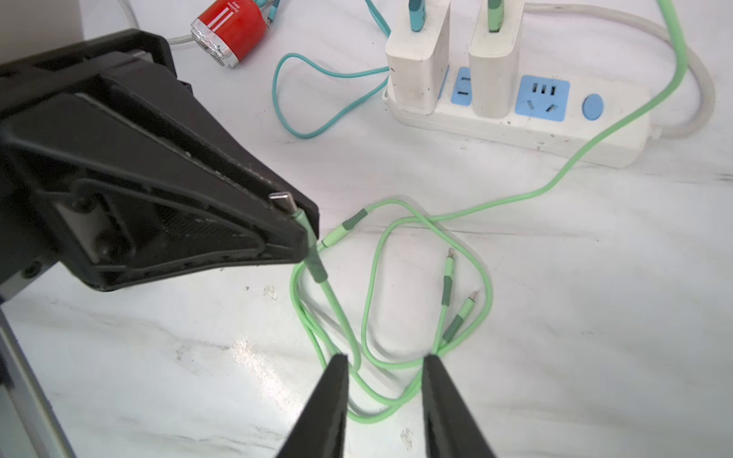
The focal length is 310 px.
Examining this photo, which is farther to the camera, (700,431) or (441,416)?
(700,431)

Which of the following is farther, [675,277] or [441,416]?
[675,277]

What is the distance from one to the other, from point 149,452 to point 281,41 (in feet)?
1.186

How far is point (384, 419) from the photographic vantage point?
0.712 feet

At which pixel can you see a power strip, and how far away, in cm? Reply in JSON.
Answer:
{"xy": [610, 143], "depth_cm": 19.6}

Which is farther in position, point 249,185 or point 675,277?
point 675,277

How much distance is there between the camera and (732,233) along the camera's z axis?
0.191 metres

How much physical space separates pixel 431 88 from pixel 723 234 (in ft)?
0.708

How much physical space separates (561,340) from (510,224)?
7.8 centimetres

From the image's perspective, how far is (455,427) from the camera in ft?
0.227

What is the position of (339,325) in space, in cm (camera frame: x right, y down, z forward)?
(-1.9, 6.6, 23.9)

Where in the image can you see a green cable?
(674, 34)

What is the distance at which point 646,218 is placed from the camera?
20.5 cm

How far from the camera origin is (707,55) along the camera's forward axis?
219 millimetres

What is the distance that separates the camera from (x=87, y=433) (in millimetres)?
268

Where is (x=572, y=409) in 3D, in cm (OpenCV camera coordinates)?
(12.8, 10.3, 19.2)

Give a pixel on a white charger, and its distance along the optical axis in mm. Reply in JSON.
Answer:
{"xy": [493, 59], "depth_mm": 171}

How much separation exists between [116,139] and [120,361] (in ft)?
0.864

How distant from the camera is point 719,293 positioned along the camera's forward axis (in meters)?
0.186

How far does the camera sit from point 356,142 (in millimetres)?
276
